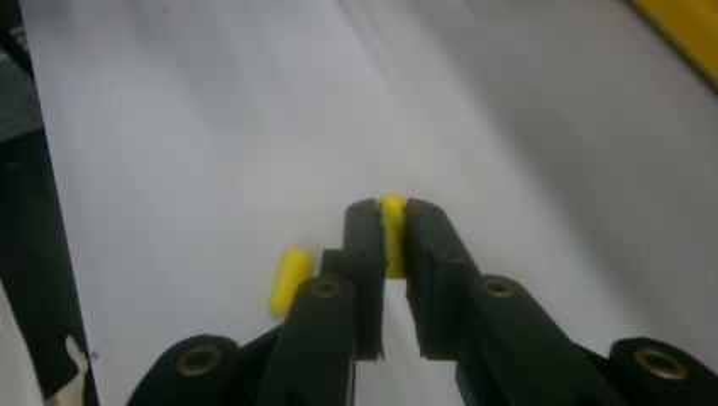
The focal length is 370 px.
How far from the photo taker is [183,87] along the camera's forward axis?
17.6 centimetres

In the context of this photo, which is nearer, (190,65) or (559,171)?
(559,171)

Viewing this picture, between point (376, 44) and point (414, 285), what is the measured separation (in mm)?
135

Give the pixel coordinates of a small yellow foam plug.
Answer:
(392, 232)

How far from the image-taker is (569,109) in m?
0.166

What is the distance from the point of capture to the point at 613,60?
0.173 meters

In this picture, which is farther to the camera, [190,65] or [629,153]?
[190,65]

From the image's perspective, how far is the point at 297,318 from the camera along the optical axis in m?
0.061

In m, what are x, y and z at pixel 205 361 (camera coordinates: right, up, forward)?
(-0.023, -0.024, 0.056)

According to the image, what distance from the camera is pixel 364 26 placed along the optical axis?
0.184 metres

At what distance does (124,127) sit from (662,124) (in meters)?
0.244

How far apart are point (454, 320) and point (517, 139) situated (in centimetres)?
11.4

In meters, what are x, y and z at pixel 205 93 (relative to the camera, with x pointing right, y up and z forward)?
(-0.072, 0.052, 0.174)

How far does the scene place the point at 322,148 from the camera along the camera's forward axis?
0.536 ft

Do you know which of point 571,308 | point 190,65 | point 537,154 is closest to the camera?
point 571,308

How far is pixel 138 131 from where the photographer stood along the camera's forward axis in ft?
0.555

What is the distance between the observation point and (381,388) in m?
0.132

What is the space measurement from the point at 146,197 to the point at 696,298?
22.5 cm
